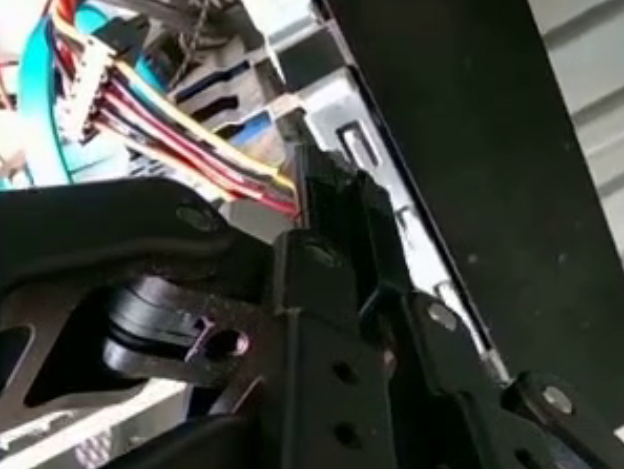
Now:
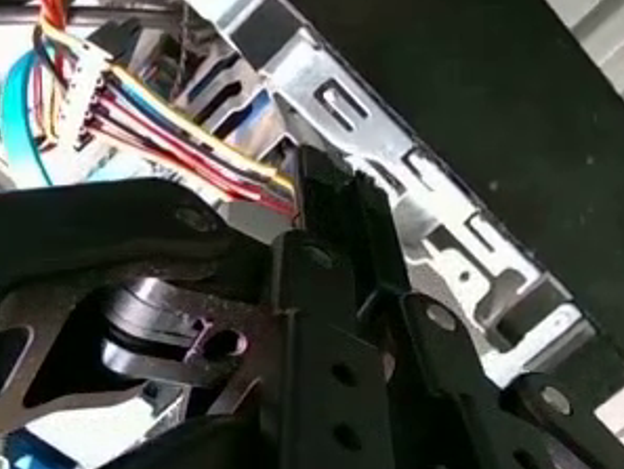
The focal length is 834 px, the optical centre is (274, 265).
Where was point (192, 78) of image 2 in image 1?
[183, 81]
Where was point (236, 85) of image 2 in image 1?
[232, 99]
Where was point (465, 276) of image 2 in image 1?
hidden
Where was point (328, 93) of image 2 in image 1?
[349, 133]
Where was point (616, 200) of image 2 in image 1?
[572, 301]
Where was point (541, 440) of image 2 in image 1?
on the gripper
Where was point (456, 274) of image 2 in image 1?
hidden
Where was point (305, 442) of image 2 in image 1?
on the gripper
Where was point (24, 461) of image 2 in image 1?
out of view
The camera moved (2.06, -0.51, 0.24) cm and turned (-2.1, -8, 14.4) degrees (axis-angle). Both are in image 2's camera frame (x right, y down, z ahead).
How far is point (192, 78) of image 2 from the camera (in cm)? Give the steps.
Match in image 1: (183, 81)
Lens distortion: small
Corrected for the turn = (183, 81) rotated by (2.1, 8, -14.4) degrees = (252, 65)
Shift in x = 252 − 192 = 60 px
Pixels from centre = 252 − 274 = -22 px
Depth = (focal length × move right − pixels from centre × move ahead) ÷ shift = (834 × 2.06 − (-22) × 0.24) ÷ 60 = (1718.04 − (-5.28)) ÷ 60 = 1723.32 ÷ 60 = 28.7 cm
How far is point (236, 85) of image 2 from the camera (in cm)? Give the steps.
Match in image 1: (232, 99)
Lens distortion: small
Corrected for the turn = (232, 99) rotated by (2.1, 8, -14.4) degrees = (303, 69)
Shift in x = 303 − 236 = 67 px
Pixels from centre = 303 − 274 = 29 px
Depth = (focal length × move right − pixels from centre × move ahead) ÷ shift = (834 × 2.06 − 29 × 0.24) ÷ 67 = (1718.04 − 6.96) ÷ 67 = 1711.08 ÷ 67 = 25.5 cm
